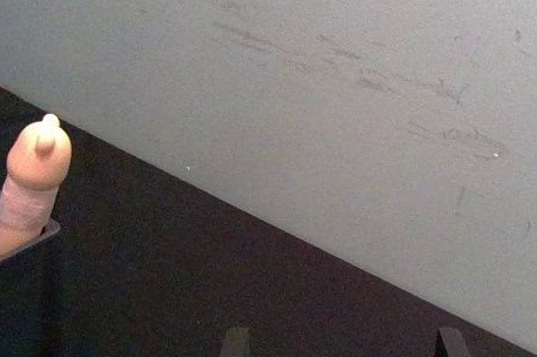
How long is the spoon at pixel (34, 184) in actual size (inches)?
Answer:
1.7 inches
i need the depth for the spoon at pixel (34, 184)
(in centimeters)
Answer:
14.2 centimeters
